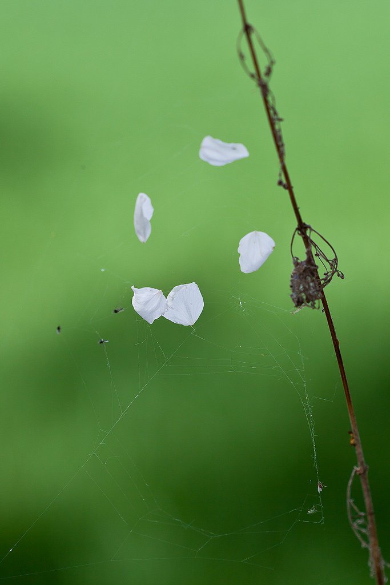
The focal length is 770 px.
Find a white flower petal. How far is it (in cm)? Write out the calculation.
Location: (221, 151)
Endpoints: (199, 150), (248, 153)
Size in pixels = √((248 - 199)² + (153 - 150)²) = 49 px
True size ≈ 1.4 cm
Distance = focal length × true size / size in pixels = 770 × 1.4 / 49 = 22.0 cm
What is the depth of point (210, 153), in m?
0.219
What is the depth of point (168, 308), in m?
0.272
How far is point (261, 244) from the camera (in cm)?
25.2
